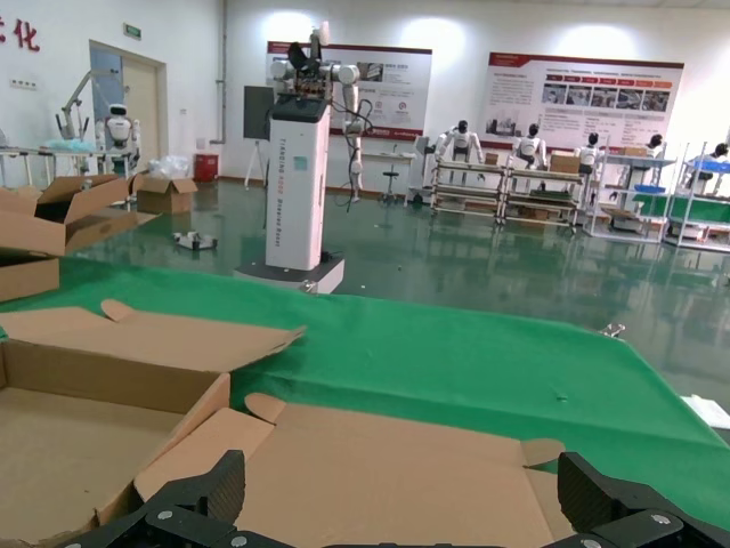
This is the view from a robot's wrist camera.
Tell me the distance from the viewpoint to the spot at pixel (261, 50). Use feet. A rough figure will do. 22 feet
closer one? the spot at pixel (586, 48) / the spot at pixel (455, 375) the spot at pixel (455, 375)
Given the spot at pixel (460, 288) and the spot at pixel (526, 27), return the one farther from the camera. the spot at pixel (526, 27)
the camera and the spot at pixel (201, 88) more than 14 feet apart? yes
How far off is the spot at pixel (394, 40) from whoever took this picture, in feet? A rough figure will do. 21 feet
